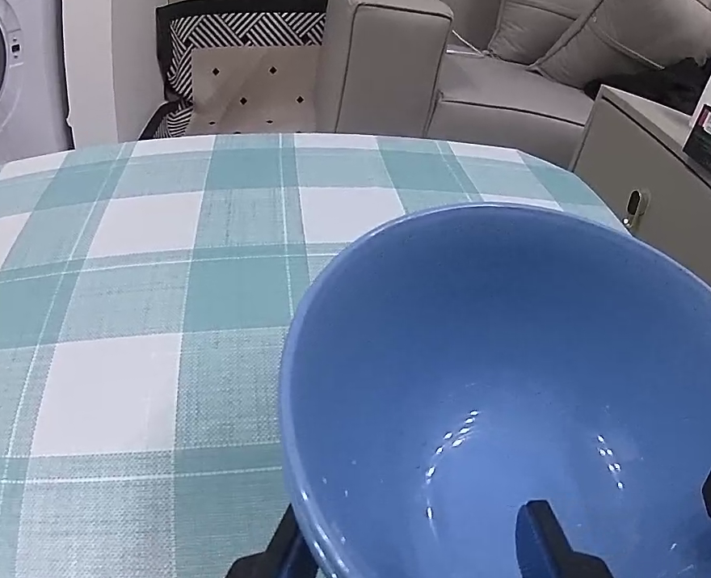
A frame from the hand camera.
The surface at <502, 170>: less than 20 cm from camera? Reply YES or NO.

NO

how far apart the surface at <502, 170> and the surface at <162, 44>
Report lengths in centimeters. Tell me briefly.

The surface at <502, 170> and the surface at <162, 44> are 136.1 cm apart.

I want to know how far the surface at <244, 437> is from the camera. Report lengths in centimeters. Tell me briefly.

From the lens, the surface at <244, 437> is about 21.0 cm away.

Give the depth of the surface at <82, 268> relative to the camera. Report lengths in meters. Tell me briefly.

The camera is separated from the surface at <82, 268> by 0.290 m.

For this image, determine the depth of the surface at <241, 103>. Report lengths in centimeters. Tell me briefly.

The surface at <241, 103> appears at a camera distance of 161.4 cm.

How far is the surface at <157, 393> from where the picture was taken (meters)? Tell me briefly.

Seen from the camera, the surface at <157, 393> lies at a depth of 0.224 m.

